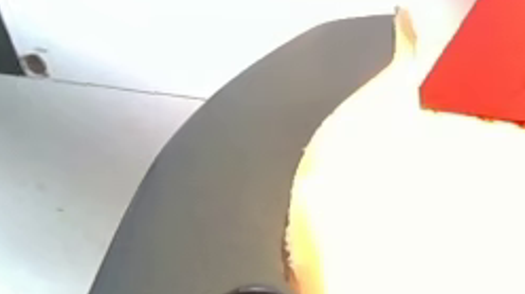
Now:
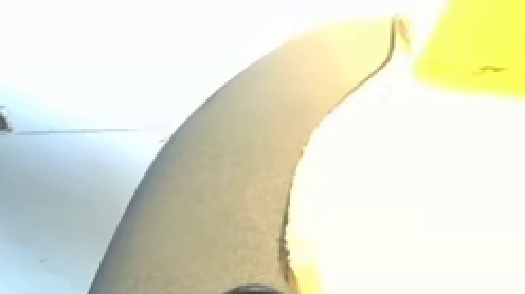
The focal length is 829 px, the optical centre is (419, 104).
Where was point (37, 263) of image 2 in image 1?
[50, 211]
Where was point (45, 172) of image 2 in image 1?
[77, 123]
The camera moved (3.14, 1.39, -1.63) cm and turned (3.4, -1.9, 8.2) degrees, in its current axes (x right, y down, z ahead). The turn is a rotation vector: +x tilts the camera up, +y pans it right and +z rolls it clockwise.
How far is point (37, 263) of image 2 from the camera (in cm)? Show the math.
In image 1: (50, 211)
Lens distortion: small
Without the rotation = (50, 211) rotated by (-3.4, 1.9, -8.2) degrees = (101, 309)
Shift in x = 101 − 37 = 64 px
Pixels from centre = 101 − 419 = -318 px
Depth = (focal length × move right − pixels from centre × move ahead) / shift = (829 × 3.14 − (-318) × (-1.63)) / 64 = (2603.06 − 518.34) / 64 = 2084.72 / 64 = 32.6 cm
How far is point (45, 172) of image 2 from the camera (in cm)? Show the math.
In image 1: (77, 123)
Lens distortion: small
Without the rotation = (77, 123) rotated by (-3.4, 1.9, -8.2) degrees = (117, 218)
Shift in x = 117 − 45 = 72 px
Pixels from centre = 117 − 419 = -302 px
Depth = (focal length × move right − pixels from centre × move ahead) / shift = (829 × 3.14 − (-302) × (-1.63)) / 72 = (2603.06 − 492.26) / 72 = 2110.8 / 72 = 29.3 cm
